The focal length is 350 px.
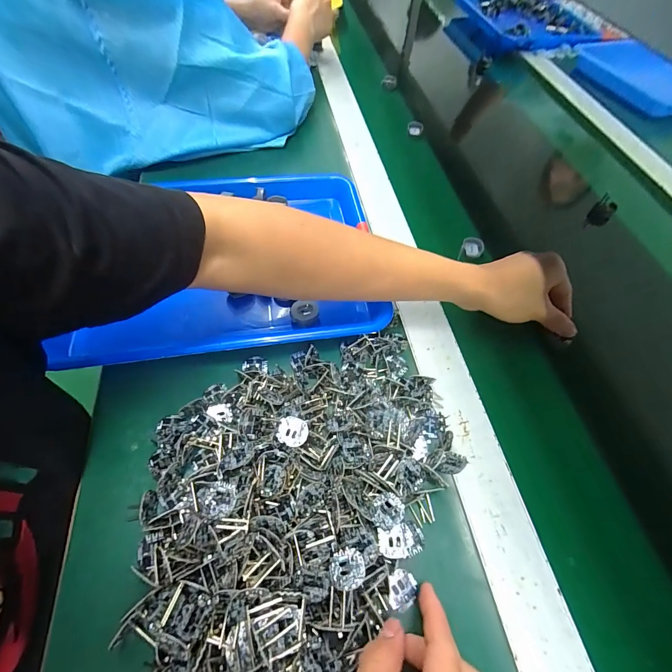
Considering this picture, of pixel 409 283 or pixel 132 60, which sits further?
pixel 132 60

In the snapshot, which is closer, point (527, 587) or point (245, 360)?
point (527, 587)

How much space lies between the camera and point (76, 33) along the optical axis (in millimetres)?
417

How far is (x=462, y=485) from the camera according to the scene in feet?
0.947

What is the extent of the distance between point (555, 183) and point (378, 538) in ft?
4.607

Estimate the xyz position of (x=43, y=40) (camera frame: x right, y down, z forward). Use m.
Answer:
(-0.358, -0.363, 0.424)

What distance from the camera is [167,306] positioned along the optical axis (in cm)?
36.1

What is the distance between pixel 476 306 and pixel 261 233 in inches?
8.43

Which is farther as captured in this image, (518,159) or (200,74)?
(518,159)

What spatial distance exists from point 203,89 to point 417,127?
1.110ft

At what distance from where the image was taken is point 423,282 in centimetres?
30.5

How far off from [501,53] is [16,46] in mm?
870

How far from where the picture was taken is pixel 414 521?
267 mm

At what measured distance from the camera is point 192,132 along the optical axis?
0.492m

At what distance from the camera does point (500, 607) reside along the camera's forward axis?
0.245m

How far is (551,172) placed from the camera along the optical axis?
3.922 ft

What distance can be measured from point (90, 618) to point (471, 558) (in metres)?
0.268

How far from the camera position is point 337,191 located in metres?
0.470

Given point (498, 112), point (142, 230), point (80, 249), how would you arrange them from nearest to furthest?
1. point (80, 249)
2. point (142, 230)
3. point (498, 112)

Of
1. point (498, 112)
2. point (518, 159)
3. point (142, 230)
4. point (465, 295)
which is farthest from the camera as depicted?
point (518, 159)

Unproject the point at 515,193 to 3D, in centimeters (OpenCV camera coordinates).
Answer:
(67.8, -53.8, 131.0)

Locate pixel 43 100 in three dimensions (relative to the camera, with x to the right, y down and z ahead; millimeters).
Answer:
(-387, -312, 458)

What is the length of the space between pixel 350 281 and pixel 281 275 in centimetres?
5.9
